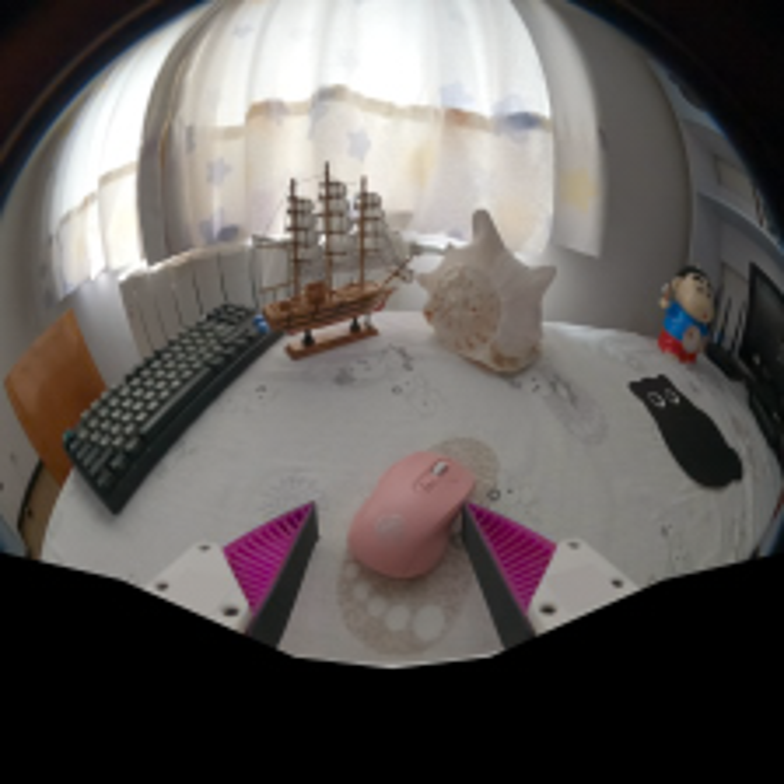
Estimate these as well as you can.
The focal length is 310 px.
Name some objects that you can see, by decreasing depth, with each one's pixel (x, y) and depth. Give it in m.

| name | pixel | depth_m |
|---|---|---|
| white radiator | [166, 299] | 0.613 |
| white conch shell | [484, 302] | 0.353 |
| wooden model ship | [330, 246] | 0.326 |

